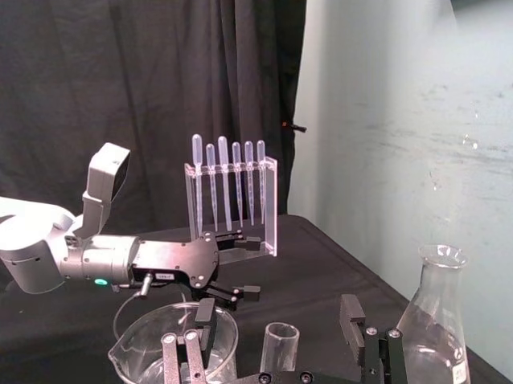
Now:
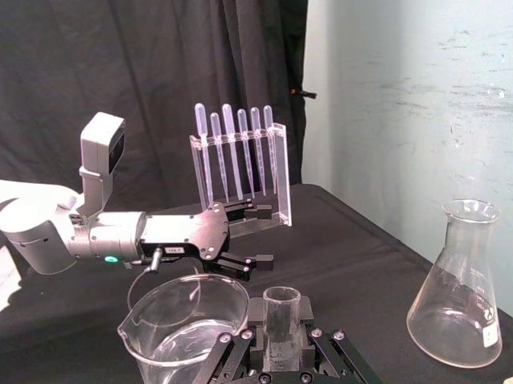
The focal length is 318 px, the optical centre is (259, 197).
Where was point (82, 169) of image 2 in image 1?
[85, 195]
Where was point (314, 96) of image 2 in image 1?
[304, 130]
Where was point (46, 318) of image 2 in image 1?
[24, 338]
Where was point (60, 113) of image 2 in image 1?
[53, 128]
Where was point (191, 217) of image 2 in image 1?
[183, 245]
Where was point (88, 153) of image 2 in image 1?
[93, 180]
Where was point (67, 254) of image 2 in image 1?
[58, 274]
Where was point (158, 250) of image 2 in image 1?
[148, 275]
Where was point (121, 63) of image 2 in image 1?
[120, 85]
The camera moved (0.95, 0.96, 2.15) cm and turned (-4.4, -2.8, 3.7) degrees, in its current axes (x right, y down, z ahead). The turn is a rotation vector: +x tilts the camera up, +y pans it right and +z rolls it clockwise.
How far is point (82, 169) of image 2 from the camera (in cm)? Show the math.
In image 1: (85, 195)
Lens distortion: small
Without the rotation = (85, 195) rotated by (4.4, 2.8, -3.7) degrees = (104, 181)
Parallax in x = 104 - 82 = 22 px
Pixels from centre = 104 - 259 = -155 px
Depth = (focal length * move right - pixels from centre * move ahead) / parallax = (318 * 0.95 - (-155) * 2.15) / 22 = (302.1 - (-333.25)) / 22 = 635.35 / 22 = 28.9 cm
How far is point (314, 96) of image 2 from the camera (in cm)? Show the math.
In image 1: (304, 130)
Lens distortion: small
Without the rotation = (304, 130) rotated by (4.4, 2.8, -3.7) degrees = (316, 100)
Parallax in y = 100 - 96 = 4 px, too small to triangulate
Depth by eye: about 115.8 cm
